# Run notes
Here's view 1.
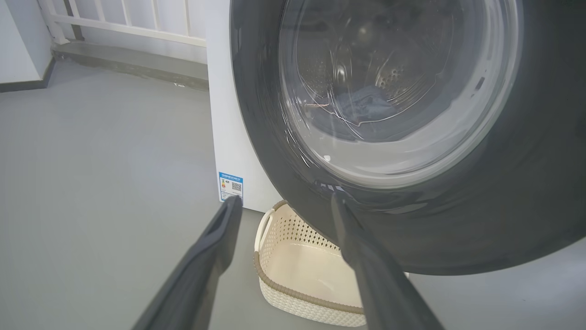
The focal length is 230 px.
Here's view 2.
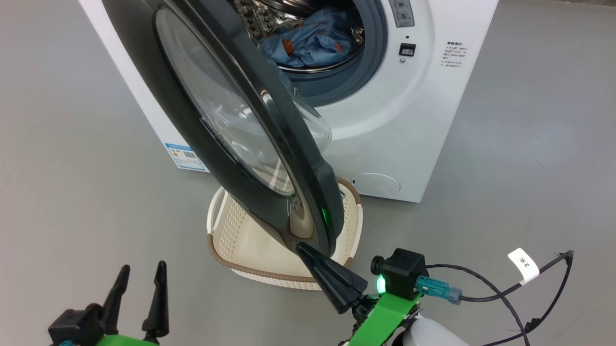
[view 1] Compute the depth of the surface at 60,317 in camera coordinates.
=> 14.9 inches
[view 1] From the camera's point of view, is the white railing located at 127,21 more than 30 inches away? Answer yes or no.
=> Yes
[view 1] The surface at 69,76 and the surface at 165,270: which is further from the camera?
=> The surface at 69,76
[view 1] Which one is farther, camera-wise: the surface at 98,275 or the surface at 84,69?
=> The surface at 84,69
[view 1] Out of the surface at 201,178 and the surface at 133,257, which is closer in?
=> The surface at 133,257
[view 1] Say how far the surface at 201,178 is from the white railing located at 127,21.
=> 37.8 inches
